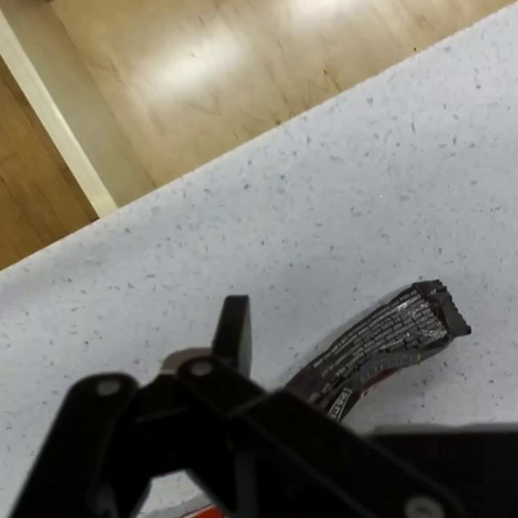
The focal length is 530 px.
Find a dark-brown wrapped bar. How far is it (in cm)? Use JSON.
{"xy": [382, 346], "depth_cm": 25.0}
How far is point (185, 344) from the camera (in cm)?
25.6
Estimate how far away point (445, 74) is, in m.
0.228
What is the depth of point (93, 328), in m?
0.251
